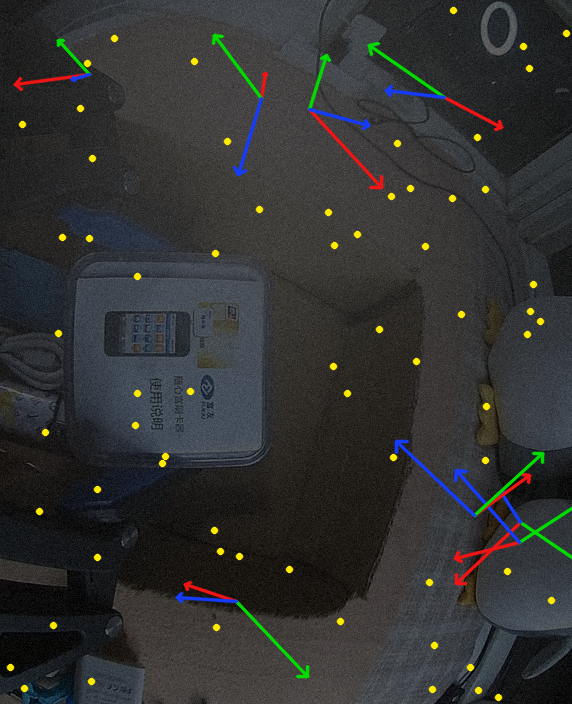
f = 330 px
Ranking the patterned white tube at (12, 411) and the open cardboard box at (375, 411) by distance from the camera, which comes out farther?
The open cardboard box.

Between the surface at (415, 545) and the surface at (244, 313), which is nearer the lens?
The surface at (244, 313).

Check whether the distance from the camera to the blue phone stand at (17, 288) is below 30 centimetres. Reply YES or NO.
YES.

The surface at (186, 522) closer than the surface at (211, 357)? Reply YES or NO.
NO.

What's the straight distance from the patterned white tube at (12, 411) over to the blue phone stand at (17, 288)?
Approximately 6.4 centimetres.

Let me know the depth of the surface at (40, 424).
Approximately 11.4 centimetres.

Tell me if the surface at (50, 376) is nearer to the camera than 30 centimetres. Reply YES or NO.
YES.

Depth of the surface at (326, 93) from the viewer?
Approximately 31.1 centimetres.

